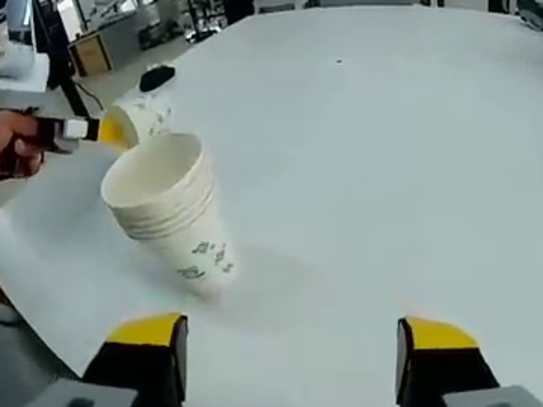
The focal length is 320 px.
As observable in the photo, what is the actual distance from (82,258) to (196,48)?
2.446 feet

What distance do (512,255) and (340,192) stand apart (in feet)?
0.562

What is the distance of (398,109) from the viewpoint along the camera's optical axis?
1.258 feet

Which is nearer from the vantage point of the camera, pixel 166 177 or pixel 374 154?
pixel 166 177

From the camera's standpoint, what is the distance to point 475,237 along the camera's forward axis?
224 millimetres

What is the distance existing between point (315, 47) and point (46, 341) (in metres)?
0.701

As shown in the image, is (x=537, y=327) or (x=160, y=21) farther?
(x=160, y=21)

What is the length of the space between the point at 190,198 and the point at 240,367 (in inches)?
4.77

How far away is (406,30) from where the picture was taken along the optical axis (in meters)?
0.624

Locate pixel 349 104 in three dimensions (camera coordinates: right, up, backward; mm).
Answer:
(108, 136, -416)

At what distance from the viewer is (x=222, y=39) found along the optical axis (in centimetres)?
86.2

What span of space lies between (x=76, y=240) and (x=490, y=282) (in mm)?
424

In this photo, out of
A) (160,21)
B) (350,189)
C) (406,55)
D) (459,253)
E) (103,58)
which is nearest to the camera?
(459,253)

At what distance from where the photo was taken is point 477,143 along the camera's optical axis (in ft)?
0.986

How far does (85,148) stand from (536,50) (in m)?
0.965

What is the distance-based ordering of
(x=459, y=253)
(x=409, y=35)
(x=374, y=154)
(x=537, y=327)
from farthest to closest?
(x=409, y=35) > (x=374, y=154) > (x=459, y=253) > (x=537, y=327)

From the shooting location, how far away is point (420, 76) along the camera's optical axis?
441 mm

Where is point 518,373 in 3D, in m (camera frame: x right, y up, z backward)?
(0.156, -0.119, -0.138)

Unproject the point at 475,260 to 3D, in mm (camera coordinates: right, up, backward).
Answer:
(159, -49, -210)

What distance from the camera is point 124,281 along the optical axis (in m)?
0.276

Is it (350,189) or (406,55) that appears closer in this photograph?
(350,189)

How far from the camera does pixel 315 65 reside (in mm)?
548

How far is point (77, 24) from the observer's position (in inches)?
179.53
